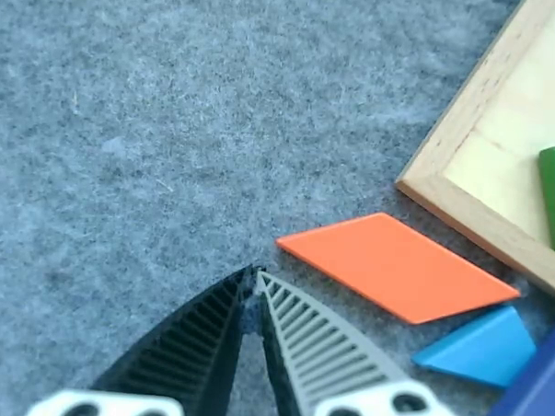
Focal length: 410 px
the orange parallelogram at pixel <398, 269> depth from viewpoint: 12.4 cm
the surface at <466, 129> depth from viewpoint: 12.8 cm
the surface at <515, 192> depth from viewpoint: 13.3 cm
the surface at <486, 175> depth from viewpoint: 13.3 cm
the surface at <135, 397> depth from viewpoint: 7.6 cm
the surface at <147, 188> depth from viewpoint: 13.3 cm
